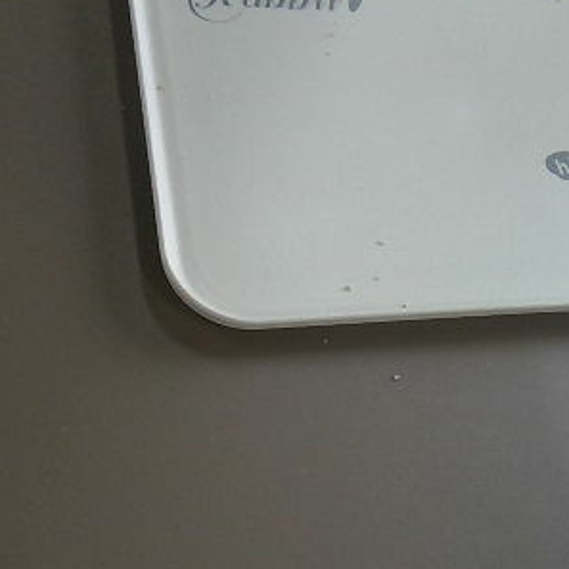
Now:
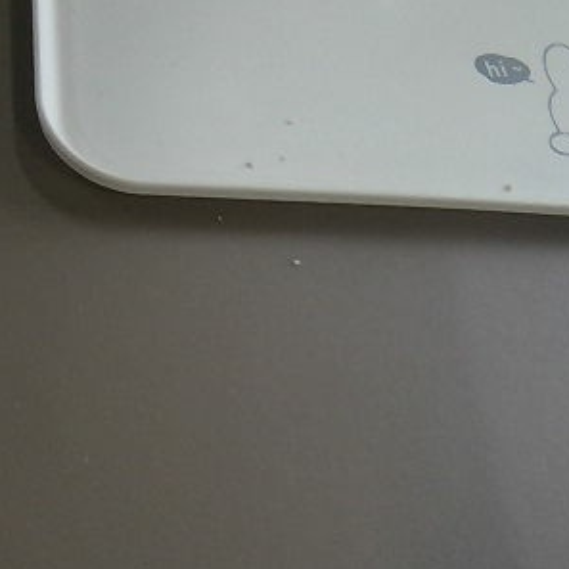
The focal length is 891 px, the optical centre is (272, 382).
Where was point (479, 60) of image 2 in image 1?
[550, 159]
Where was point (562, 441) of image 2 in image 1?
out of view
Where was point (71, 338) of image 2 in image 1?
[205, 469]
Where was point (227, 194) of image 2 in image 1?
[331, 322]
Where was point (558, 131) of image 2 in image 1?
out of view
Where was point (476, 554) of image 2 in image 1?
out of view
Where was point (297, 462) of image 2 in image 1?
[412, 568]
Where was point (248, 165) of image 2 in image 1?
[346, 289]
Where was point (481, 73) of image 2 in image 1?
[552, 172]
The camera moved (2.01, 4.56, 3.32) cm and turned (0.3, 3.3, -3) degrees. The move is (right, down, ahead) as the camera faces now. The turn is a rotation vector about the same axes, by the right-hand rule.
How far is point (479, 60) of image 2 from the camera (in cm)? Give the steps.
In image 1: (550, 159)
Lens distortion: small
Without the rotation = (550, 159) rotated by (-0.3, -3.3, 3) degrees = (505, 181)
Shift in y = 181 - 60 = 121 px
Pixels from centre = 181 - 382 = -201 px
Depth = (focal length × move down - pixels from centre × move ahead) / shift = (891 × 4.56 - (-201) × 3.32) / 121 = (4062.96 - (-667.32)) / 121 = 4730.28 / 121 = 39.1 cm
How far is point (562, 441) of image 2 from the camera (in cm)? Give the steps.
In image 1: out of view, so can't triangulate
Depth by eye ≈ 33.3 cm
